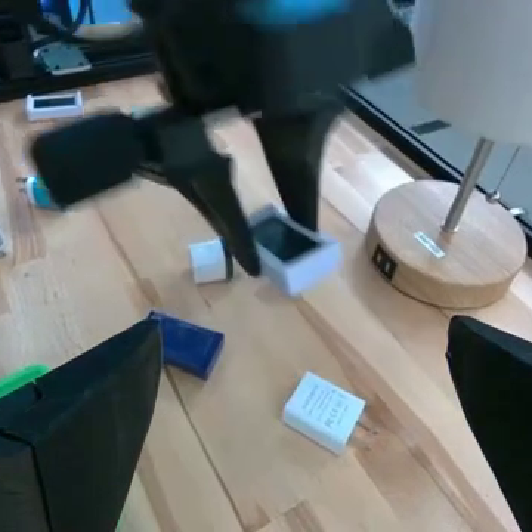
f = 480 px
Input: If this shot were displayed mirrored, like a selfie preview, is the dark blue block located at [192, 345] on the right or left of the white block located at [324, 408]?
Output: right
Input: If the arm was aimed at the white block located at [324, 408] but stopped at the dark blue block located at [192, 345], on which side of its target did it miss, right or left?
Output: left
